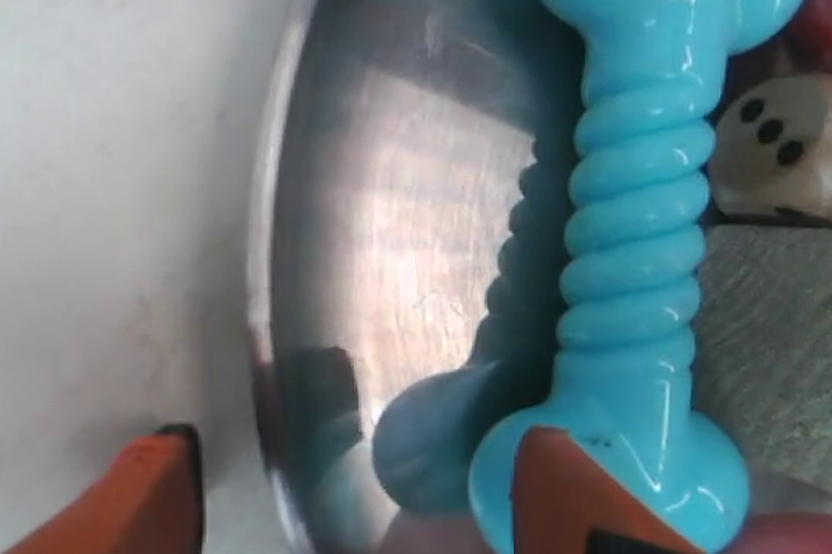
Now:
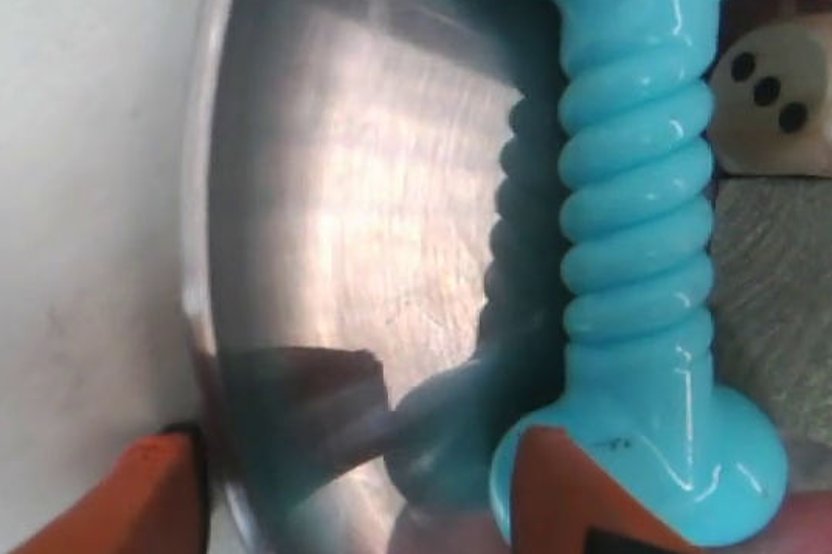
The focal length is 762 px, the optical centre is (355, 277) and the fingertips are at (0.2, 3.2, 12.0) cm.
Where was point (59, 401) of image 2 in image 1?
[144, 380]
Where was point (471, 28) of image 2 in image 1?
[505, 60]
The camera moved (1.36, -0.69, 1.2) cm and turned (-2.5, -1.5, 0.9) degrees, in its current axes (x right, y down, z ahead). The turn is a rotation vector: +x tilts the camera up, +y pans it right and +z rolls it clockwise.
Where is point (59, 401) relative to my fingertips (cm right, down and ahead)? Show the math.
In image 1: (144, 380)
Lens distortion: small
With the camera's turn undone = (144, 380) rotated by (2.5, 1.5, -0.9) degrees = (168, 349)
Disparity in x = 168 − 59 = 109 px
Pixels from centre = 168 − 355 = -187 px
Depth = (focal length × move right − pixels from centre × move ahead) ÷ disparity = (762 × 1.36 − (-187) × 1.2) ÷ 109 = (1036.32 − (-224.4)) ÷ 109 = 1260.72 ÷ 109 = 11.6 cm
Right of the camera = (x − centre x) × depth ÷ focal length = (59 − 355) × 11.6 ÷ 762 = -4.5 cm
Down from the camera = (y − centre y) × depth ÷ focal length = (401 − 277) × 11.6 ÷ 762 = 1.9 cm
Offset = (right, down, depth) − fingertips = (-4.5, 1.9, 11.6) − (0.2, 3.2, 12.0) = (-4.7, -1.3, -0.4) cm
Would closing now pinch that exact spot? maybe
